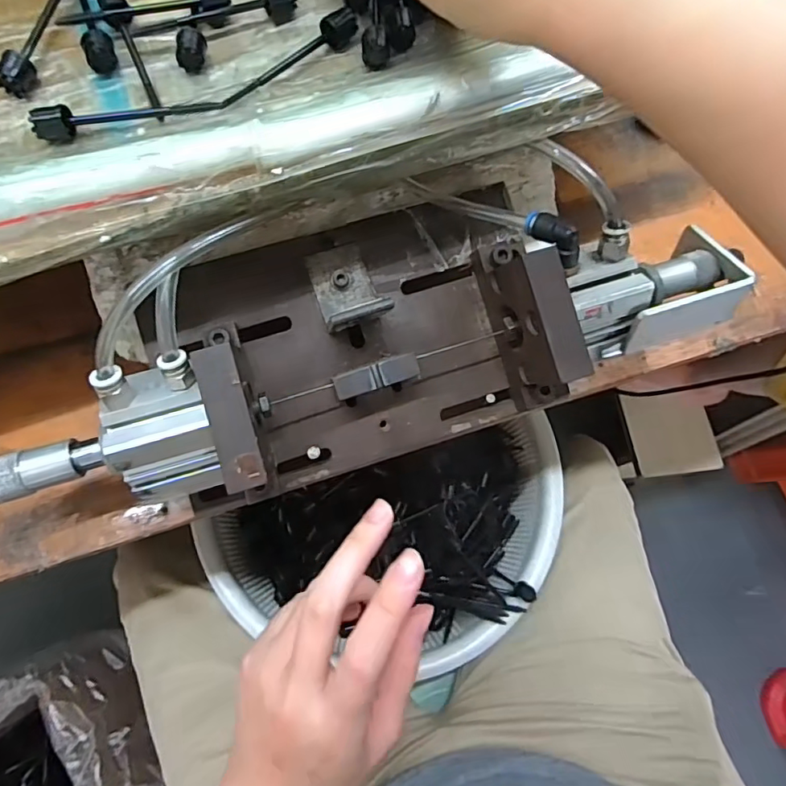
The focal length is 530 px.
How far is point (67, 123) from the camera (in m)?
0.256
